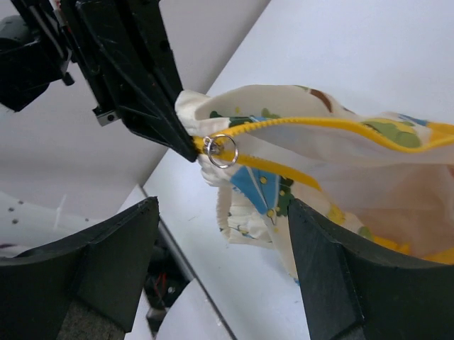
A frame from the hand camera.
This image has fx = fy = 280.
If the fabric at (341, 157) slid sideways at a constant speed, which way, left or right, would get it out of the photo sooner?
right

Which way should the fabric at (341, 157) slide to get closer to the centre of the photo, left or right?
left

